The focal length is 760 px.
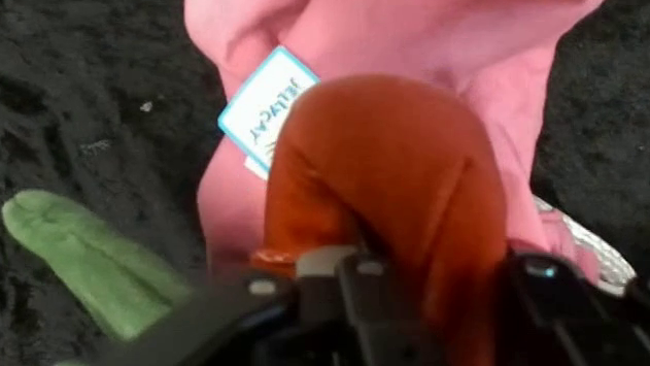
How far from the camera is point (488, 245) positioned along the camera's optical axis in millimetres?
141

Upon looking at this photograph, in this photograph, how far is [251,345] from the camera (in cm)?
11.4

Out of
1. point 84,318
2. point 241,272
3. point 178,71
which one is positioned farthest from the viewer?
point 84,318

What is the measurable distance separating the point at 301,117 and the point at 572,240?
188 millimetres

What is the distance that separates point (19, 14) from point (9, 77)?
0.03m

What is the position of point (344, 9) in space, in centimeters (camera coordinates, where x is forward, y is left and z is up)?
(24.7, -0.6, 5.7)

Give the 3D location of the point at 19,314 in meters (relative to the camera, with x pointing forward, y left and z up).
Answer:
(0.349, 0.143, -0.062)

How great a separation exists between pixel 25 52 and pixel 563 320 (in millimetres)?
243

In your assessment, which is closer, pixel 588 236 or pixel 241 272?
pixel 241 272

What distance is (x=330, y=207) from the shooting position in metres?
0.15

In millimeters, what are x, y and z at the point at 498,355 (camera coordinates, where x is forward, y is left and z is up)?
(145, -32, -32)

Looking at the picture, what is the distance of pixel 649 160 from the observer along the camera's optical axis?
0.30 m

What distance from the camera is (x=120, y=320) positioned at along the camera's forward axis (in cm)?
20.3

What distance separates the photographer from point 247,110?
25.5 centimetres

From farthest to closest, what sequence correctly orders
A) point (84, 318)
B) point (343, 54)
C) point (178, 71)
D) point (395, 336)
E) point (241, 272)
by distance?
point (84, 318) > point (178, 71) > point (343, 54) > point (241, 272) > point (395, 336)

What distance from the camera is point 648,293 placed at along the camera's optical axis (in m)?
0.13

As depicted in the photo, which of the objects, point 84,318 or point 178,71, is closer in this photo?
point 178,71

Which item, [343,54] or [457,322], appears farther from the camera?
[343,54]

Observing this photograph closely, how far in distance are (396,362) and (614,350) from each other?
2.9 cm

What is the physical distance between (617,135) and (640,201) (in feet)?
0.10

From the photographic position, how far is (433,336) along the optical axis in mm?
104

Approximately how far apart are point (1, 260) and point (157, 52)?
127mm

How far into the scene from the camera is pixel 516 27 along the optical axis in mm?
241
